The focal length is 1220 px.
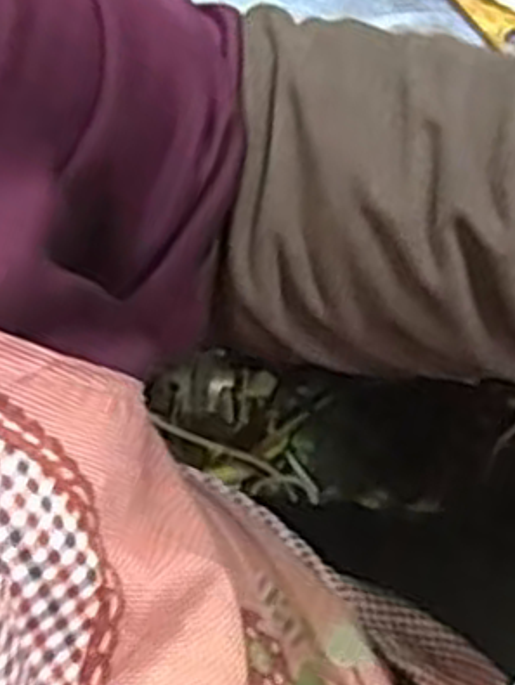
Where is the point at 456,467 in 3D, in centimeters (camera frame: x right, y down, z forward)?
(21.6, 13.5, 129.8)

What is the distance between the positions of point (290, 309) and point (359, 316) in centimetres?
2.3

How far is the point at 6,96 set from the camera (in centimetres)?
31.2

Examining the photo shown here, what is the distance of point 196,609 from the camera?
34.5cm

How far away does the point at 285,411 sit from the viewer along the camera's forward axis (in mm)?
1292

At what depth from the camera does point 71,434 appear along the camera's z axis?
1.027 feet

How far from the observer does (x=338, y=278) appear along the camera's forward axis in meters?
0.38

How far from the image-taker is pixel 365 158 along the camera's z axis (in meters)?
0.37

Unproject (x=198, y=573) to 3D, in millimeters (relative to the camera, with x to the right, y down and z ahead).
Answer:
(-17, 66, 350)

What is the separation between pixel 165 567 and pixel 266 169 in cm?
12.7

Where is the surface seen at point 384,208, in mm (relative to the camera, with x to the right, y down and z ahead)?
(38, -40, 365)

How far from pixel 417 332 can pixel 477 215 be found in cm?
4.7

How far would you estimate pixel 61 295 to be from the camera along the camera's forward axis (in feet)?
1.09

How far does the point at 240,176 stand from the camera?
38.1cm

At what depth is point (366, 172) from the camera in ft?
1.21

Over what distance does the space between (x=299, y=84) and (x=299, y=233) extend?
1.81 inches
